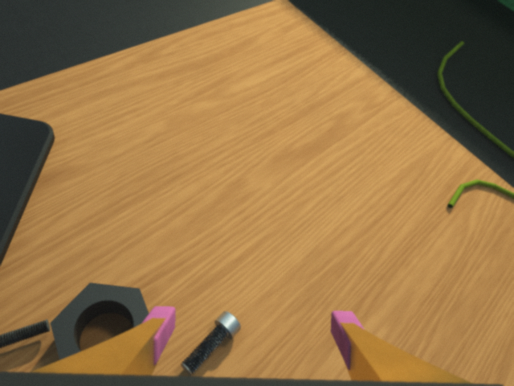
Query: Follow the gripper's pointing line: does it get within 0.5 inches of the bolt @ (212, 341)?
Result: No
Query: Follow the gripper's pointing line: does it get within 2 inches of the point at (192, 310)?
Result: Yes
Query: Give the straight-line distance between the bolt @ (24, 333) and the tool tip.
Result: roughly 10.1 centimeters
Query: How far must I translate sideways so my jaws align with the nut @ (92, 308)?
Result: Roughly 7.3 centimeters to the left.
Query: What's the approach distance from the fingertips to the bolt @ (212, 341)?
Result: Looks like 2.6 centimeters.
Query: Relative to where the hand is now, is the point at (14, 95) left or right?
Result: Left!
